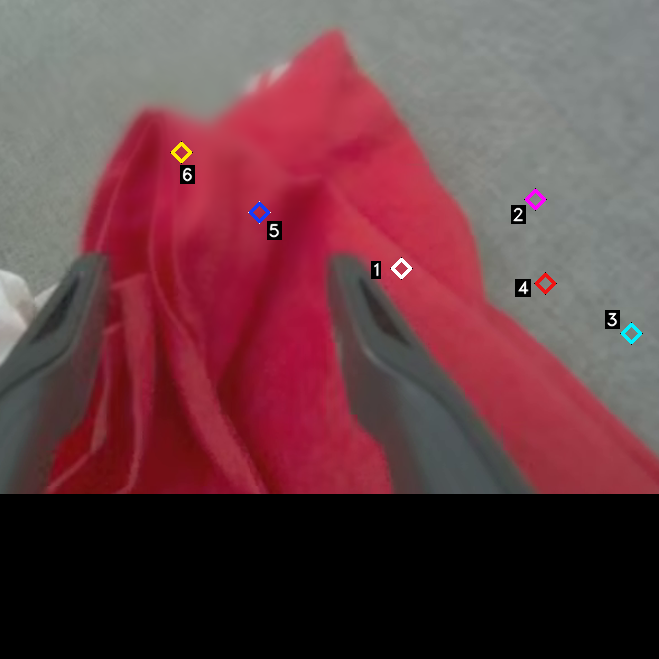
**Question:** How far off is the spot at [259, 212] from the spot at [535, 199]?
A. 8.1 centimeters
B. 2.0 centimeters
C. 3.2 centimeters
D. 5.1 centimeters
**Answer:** A. 8.1 centimeters

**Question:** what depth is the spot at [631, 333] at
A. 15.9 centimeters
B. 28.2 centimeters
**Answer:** A. 15.9 centimeters

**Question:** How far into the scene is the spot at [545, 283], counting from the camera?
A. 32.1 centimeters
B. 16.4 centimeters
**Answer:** B. 16.4 centimeters

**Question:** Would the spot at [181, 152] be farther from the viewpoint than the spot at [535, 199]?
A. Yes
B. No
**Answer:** B. No

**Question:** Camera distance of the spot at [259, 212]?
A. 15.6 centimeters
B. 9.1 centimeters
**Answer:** A. 15.6 centimeters

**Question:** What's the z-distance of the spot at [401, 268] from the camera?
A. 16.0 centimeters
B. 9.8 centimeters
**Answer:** A. 16.0 centimeters

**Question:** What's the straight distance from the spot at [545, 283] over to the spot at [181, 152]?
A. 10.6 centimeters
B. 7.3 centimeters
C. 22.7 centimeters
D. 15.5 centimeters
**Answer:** A. 10.6 centimeters

